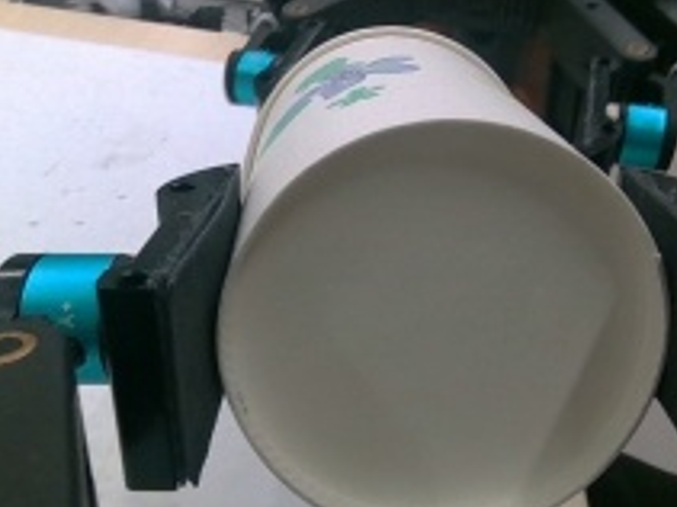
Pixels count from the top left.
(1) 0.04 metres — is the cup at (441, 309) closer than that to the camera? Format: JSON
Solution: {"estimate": false}
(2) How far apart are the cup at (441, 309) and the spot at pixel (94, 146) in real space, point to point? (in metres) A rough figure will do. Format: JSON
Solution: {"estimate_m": 0.34}
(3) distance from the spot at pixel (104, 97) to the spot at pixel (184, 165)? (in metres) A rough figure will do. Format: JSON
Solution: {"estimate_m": 0.10}
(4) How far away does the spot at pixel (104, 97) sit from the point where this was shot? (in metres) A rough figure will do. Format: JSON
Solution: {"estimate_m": 0.43}
